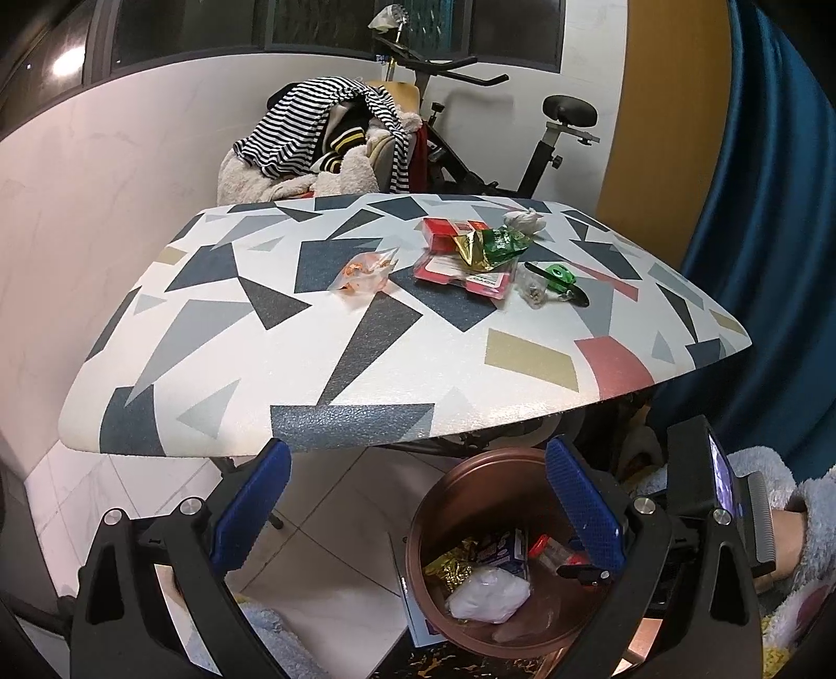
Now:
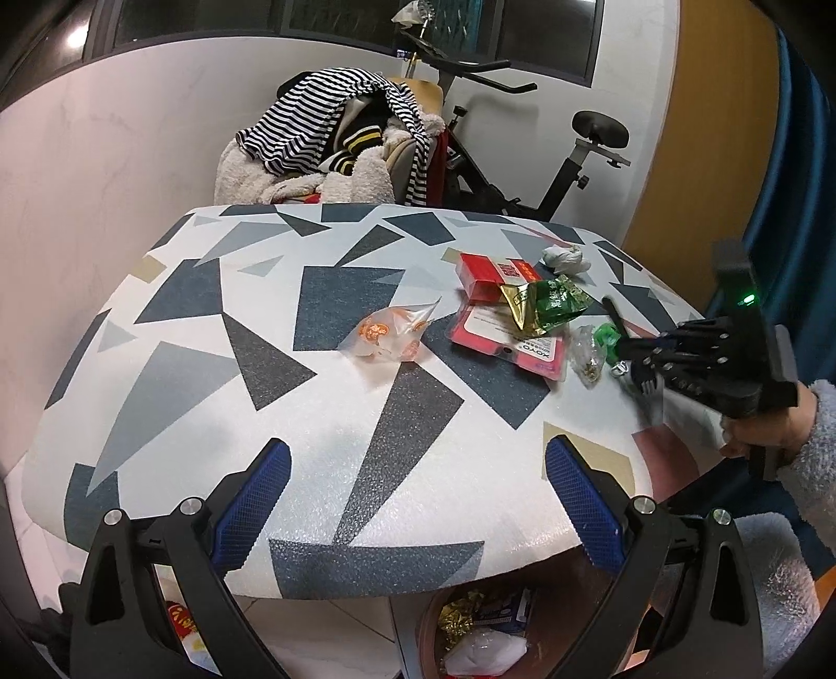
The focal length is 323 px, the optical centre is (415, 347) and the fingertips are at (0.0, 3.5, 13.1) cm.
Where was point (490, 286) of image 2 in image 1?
[447, 238]
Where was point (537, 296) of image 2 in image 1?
[484, 241]
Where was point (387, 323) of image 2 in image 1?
[360, 262]
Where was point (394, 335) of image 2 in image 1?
[366, 271]
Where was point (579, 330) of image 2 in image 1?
[524, 266]
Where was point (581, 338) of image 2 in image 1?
[525, 271]
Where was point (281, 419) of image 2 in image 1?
[284, 334]
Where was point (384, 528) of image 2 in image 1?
[356, 393]
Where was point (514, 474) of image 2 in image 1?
[461, 361]
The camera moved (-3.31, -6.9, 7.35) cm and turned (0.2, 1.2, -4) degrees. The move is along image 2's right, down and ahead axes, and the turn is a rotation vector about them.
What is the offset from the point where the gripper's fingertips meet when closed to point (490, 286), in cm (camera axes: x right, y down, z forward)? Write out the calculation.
In image 1: (447, 238)
Lens distortion: too large to triangulate
Estimated depth ~ 30.0 cm
Right of the camera ~ 7.3 cm
Down from the camera ~ -5.8 cm
Offset = (right, down, depth) - fingertips = (7.3, -5.8, 30.0) - (0.0, 3.5, 13.1) = (7.3, -9.3, 16.9) cm
Would the fingertips close on that exact spot? no
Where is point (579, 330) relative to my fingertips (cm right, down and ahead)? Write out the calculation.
In image 1: (524, 266)
Lens distortion: too large to triangulate
Estimated depth ~ 30.7 cm
Right of the camera ~ 17.3 cm
Down from the camera ~ -1.8 cm
Offset = (right, down, depth) - fingertips = (17.3, -1.8, 30.7) - (0.0, 3.5, 13.1) = (17.3, -5.3, 17.6) cm
Would the fingertips close on that exact spot? no
